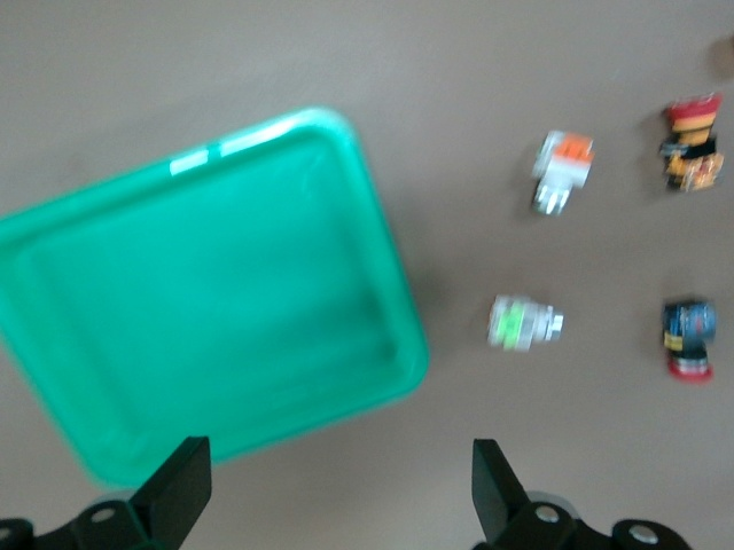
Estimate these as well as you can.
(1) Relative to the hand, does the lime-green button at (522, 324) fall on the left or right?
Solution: Pretty sure it's right.
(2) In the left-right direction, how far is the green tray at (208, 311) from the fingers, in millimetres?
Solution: About 140 millimetres left.
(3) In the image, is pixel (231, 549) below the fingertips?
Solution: Yes.
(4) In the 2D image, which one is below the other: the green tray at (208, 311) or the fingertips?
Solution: In the 2D image, the fingertips are below the green tray at (208, 311).
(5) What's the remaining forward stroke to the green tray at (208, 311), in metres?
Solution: 0.247 metres in the pointing direction.
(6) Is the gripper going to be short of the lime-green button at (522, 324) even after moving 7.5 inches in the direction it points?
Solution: yes
